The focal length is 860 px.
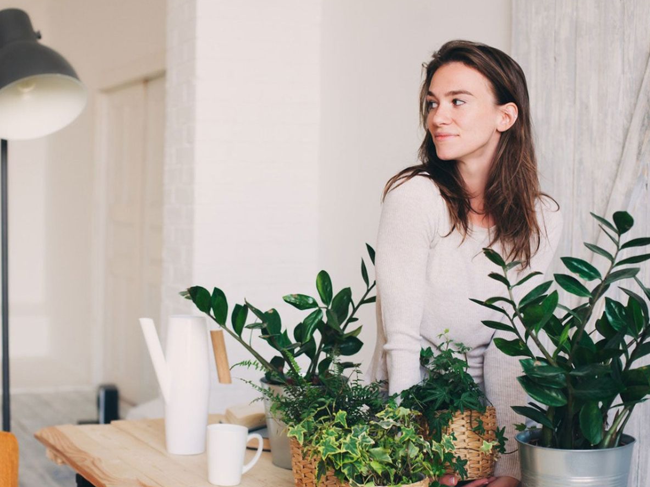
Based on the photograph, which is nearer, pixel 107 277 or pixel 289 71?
pixel 289 71

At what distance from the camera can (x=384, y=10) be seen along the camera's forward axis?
3229 mm

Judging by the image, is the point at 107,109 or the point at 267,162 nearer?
the point at 267,162

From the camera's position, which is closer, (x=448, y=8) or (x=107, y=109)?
(x=448, y=8)

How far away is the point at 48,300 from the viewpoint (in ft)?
22.0

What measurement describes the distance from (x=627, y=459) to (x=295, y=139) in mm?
2519

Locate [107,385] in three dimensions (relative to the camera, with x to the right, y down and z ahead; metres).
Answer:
(-1.25, 0.82, 4.94)

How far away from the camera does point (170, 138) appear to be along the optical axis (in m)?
3.67

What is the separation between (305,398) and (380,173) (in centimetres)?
188

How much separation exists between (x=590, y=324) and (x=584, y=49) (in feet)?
2.32

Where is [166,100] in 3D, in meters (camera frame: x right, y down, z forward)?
(-0.69, -0.62, 3.76)

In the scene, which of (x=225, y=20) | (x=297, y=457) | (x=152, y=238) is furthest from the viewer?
(x=152, y=238)

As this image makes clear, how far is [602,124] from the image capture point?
85.0 inches

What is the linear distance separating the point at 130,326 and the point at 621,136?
4046 mm

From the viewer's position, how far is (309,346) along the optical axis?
5.43 feet

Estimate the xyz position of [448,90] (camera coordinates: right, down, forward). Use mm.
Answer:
(236, -292, 1648)

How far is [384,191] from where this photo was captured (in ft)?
5.47

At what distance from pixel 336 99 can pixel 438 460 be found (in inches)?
94.3

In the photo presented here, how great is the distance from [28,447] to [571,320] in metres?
4.00

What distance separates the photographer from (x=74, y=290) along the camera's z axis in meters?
6.40

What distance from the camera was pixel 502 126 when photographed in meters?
1.70

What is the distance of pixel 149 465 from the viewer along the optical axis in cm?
169

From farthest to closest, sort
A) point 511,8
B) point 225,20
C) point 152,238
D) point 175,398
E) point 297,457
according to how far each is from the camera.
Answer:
point 152,238, point 225,20, point 511,8, point 175,398, point 297,457
